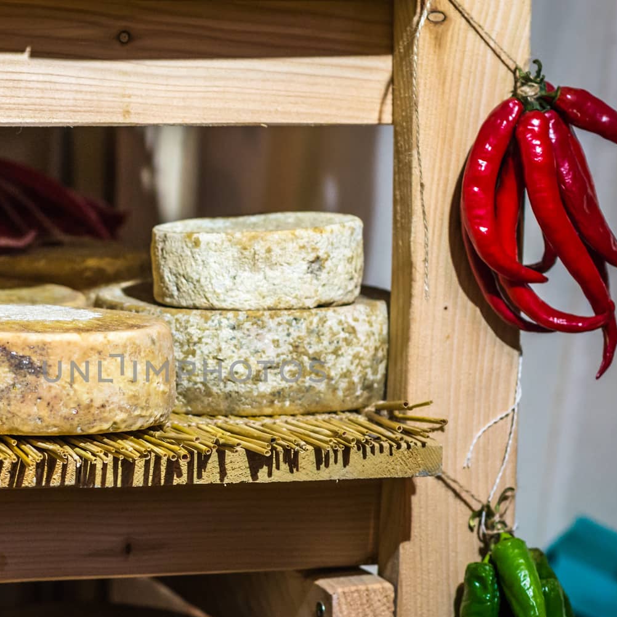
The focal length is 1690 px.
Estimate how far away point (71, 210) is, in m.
1.47
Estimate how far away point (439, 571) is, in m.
1.14
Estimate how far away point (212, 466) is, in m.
1.02
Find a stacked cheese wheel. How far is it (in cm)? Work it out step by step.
Pixel: (264, 313)
Endpoints: (101, 289), (387, 352)
Apparent size = sqrt((387 - 101)**2 + (352 - 289)**2) = 293 px
Actual size ~ 18.8 cm
Depth = focal length * actual size / apparent size = 1690 * 18.8 / 293 = 108.4 cm
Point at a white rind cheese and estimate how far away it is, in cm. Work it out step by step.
Pixel: (270, 354)
Endpoints: (96, 303), (387, 367)
Apparent size = sqrt((387 - 96)**2 + (367 - 303)**2) = 298 px
Actual size ~ 19.0 cm
Depth = focal length * actual size / apparent size = 1690 * 19.0 / 298 = 107.8 cm
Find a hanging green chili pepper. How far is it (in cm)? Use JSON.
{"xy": [526, 611], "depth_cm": 108.5}
